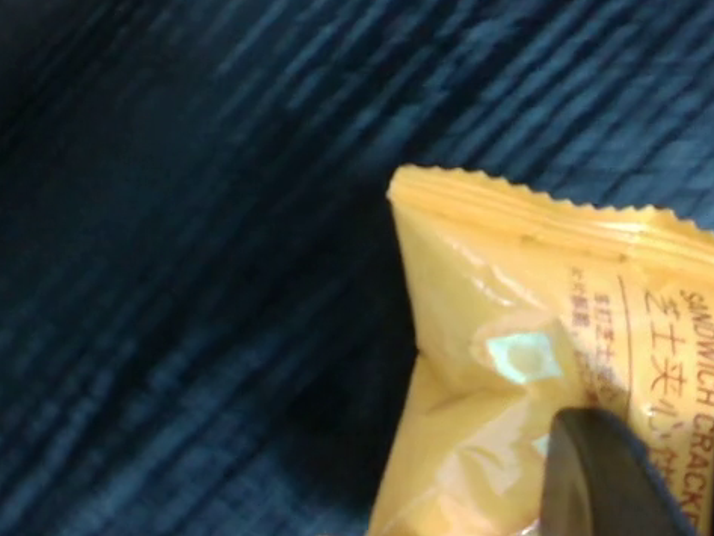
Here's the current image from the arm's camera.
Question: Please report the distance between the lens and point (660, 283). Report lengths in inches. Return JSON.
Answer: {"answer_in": 4.7}

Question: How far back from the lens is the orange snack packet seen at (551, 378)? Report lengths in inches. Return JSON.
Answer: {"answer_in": 4.5}

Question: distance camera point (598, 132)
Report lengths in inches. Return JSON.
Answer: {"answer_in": 6.8}

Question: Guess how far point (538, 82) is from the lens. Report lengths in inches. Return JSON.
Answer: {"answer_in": 6.8}

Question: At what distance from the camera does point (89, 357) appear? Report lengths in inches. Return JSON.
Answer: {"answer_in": 6.3}

